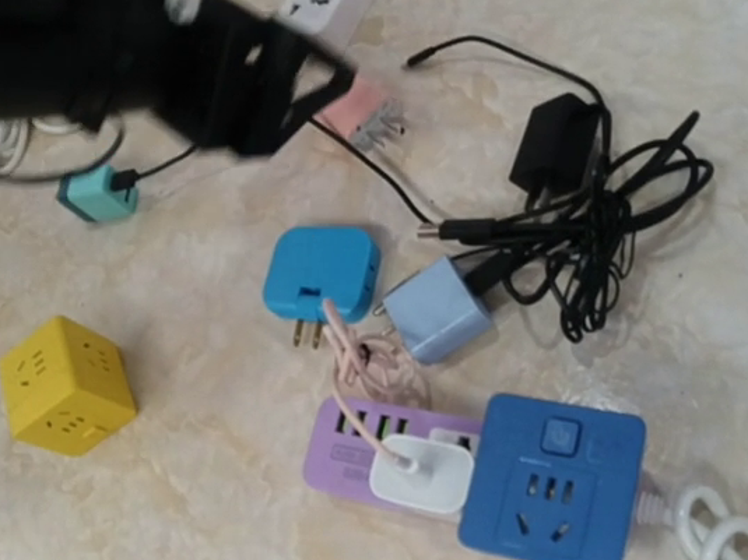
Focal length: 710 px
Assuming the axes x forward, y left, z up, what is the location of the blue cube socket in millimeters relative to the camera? (244, -73, -80)
